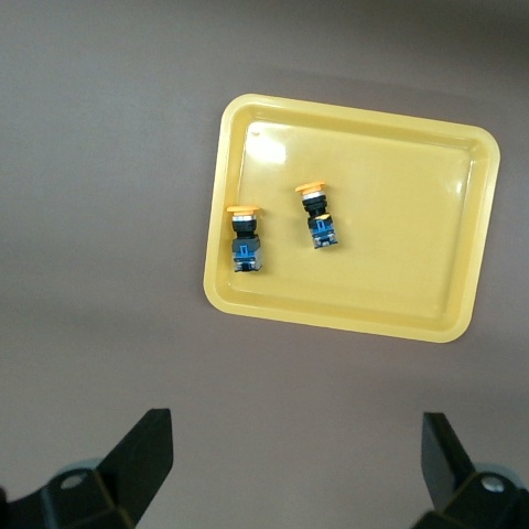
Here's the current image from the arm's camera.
left/right shift for the yellow tray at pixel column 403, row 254:
11.0 centimetres right.
Vertical direction from the tool axis to the yellow tray in wrist view:
Up.
axial distance tip to the yellow tray:
38.9 centimetres.
